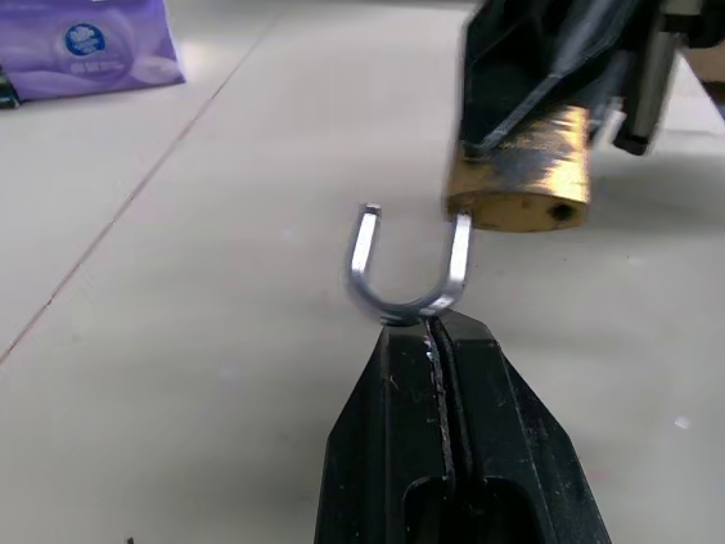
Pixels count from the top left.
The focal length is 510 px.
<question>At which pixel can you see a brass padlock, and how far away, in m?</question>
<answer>(521,183), 0.08 metres</answer>
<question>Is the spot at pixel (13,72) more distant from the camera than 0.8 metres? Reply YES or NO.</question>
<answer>NO</answer>
